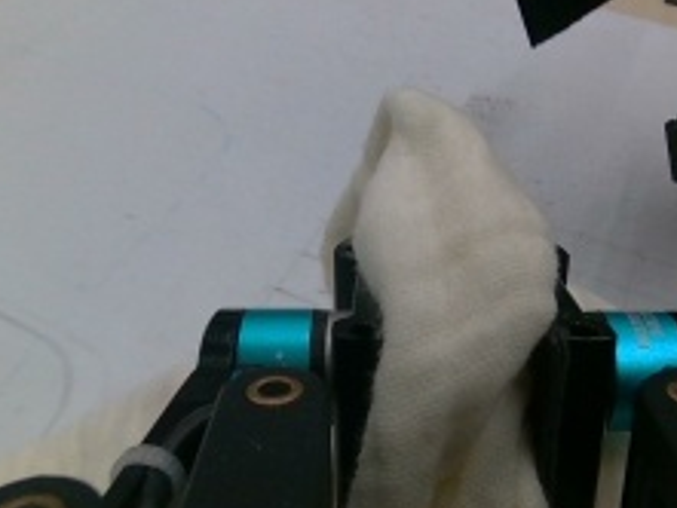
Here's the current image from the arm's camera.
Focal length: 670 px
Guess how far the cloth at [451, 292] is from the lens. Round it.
9 centimeters
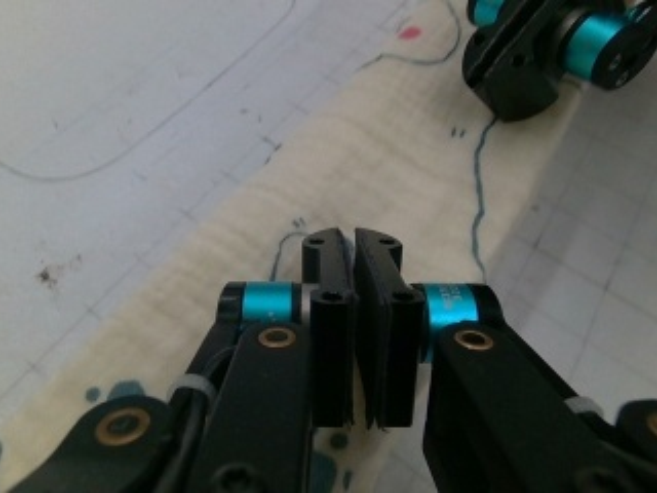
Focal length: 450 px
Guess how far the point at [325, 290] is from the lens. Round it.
8 centimeters
